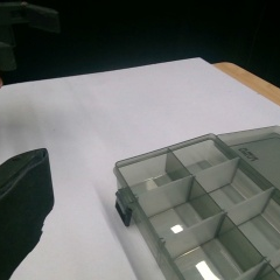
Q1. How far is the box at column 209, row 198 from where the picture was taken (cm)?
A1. 23.3cm.

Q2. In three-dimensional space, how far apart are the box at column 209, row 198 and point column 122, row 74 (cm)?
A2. 37.3cm.

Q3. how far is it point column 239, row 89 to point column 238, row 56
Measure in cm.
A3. 97.2cm.

